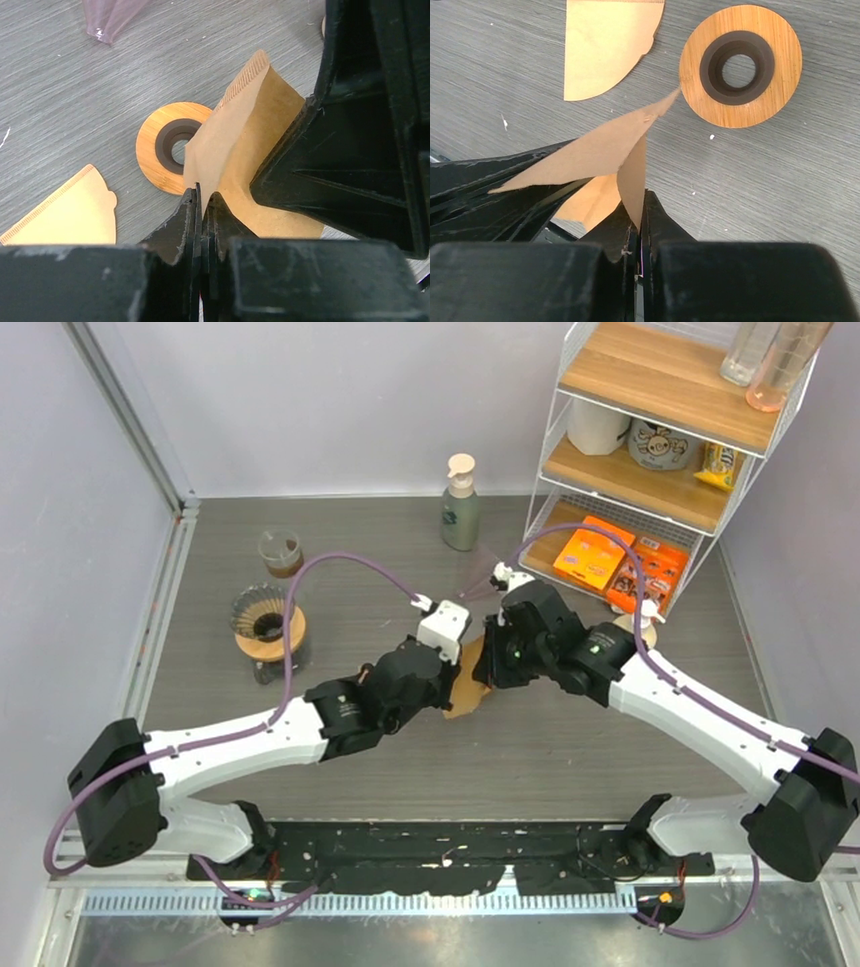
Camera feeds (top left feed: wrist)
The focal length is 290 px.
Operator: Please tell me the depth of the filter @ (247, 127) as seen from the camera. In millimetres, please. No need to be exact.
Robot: 129 mm
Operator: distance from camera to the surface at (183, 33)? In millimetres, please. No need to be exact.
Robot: 362 mm
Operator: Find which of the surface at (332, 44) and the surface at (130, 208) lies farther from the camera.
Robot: the surface at (130, 208)
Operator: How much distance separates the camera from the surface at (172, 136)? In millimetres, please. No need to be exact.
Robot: 310 mm
